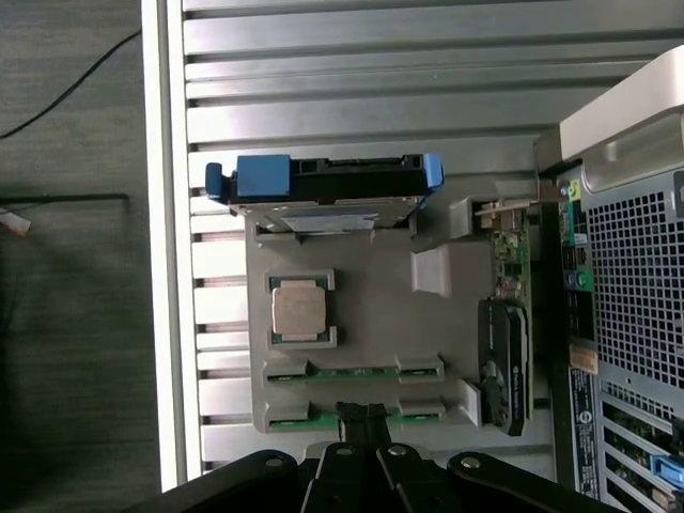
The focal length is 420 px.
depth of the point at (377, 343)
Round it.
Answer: 14 inches
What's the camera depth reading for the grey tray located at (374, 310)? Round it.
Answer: 14 inches
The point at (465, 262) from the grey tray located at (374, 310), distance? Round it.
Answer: 6 inches
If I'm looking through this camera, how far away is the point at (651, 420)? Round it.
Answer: 10 inches
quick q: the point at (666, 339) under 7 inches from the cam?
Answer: no
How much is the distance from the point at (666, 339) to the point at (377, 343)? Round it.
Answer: 8 inches
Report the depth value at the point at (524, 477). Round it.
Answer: 4 inches
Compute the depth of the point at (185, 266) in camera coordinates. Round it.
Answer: 15 inches
